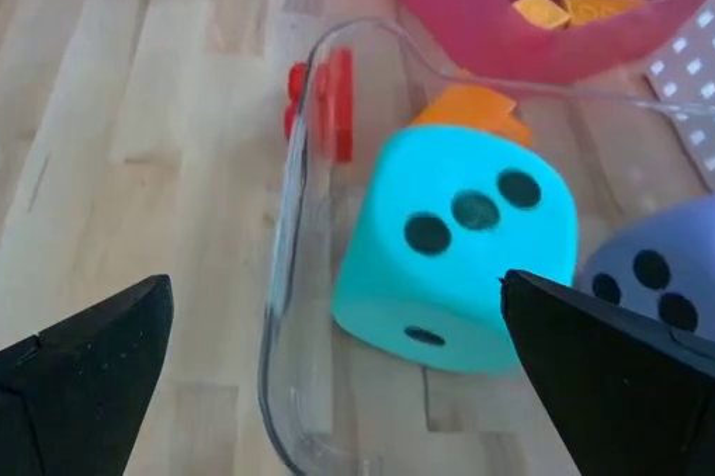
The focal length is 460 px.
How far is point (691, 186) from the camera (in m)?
0.284
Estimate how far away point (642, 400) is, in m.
0.069
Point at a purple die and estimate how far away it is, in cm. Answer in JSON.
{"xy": [674, 267], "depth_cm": 17.8}
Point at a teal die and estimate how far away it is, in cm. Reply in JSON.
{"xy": [468, 209], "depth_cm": 16.8}
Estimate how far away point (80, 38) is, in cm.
31.4
